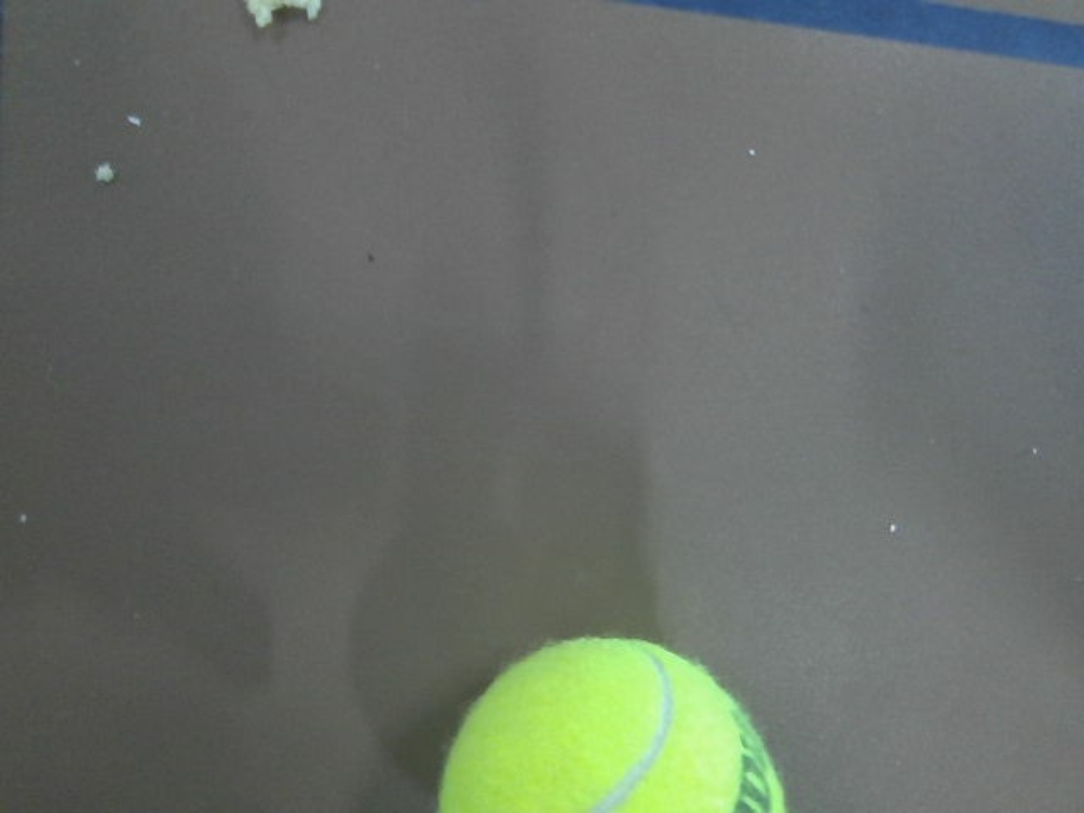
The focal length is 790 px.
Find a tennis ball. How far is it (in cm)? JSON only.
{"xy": [597, 724], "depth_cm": 14.9}
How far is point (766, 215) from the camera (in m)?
0.182
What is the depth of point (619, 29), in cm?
17.6
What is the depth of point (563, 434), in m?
0.183
